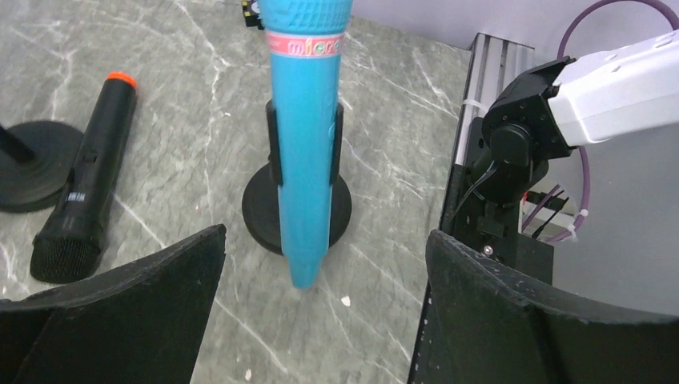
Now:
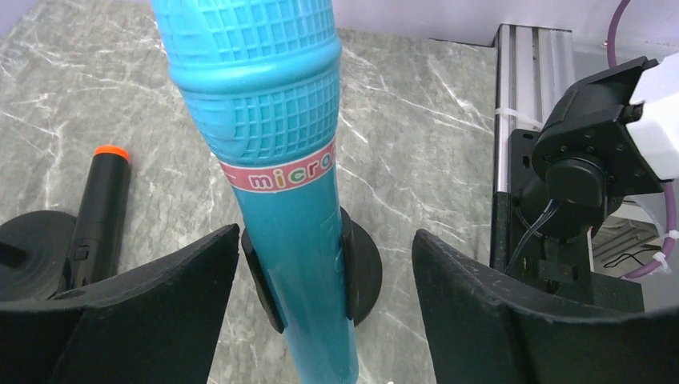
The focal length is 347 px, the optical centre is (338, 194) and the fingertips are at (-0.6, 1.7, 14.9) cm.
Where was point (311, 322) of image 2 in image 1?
[303, 178]
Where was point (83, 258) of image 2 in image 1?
[91, 161]
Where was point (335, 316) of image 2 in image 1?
[322, 178]
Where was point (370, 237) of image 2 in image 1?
[345, 184]
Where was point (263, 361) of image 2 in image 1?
[241, 268]
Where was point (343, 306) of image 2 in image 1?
[327, 172]
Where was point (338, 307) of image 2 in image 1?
[324, 172]
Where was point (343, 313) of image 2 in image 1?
[327, 178]
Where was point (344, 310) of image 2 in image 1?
[328, 176]
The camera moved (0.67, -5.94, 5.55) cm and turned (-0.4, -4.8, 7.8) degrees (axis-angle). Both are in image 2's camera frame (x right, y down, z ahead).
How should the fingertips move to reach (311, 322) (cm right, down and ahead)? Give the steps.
In image 1: (303, 178)
Lens distortion: small
Without the rotation = (303, 178) rotated by (0.4, 4.8, -7.8) degrees = (330, 179)
Shift in y = 179 - 322 = -143 px
Pixels from centre = 179 - 194 = -15 px
Depth = (focal length * move down - pixels from centre * move ahead) / shift = (347 * (-5.94) - (-15) * 5.55) / (-143) = (-2061.18 - (-83.25)) / (-143) = -1977.93 / (-143) = 13.8 cm
Right of the camera = (x - centre x) * depth / focal length = (311 - 338) * 13.8 / 347 = -1.1 cm
Down from the camera = (y - centre y) * depth / focal length = (322 - 194) * 13.8 / 347 = 5.1 cm
Offset = (right, down, depth) - fingertips = (-1.1, 5.1, 13.8) - (-0.6, 1.7, 14.9) = (-0.5, 3.4, -1.1) cm
Would the fingertips close on that exact spot? maybe
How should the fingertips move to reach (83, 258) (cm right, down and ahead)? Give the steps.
In image 1: (91, 161)
Lens distortion: small
Without the rotation = (91, 161) rotated by (0.4, 4.8, -7.8) degrees = (130, 191)
Shift in y = 191 - 258 = -67 px
Pixels from centre = 191 - 194 = -3 px
Depth = (focal length * move down - pixels from centre * move ahead) / shift = (347 * (-5.94) - (-3) * 5.55) / (-67) = (-2061.18 - (-16.65)) / (-67) = -2044.53 / (-67) = 30.5 cm
Right of the camera: about -22.8 cm
Down from the camera: about 5.7 cm
Offset = (right, down, depth) - fingertips = (-22.8, 5.7, 30.5) - (-0.6, 1.7, 14.9) = (-22.2, 4.0, 15.6) cm
Would the fingertips close on that exact spot? no
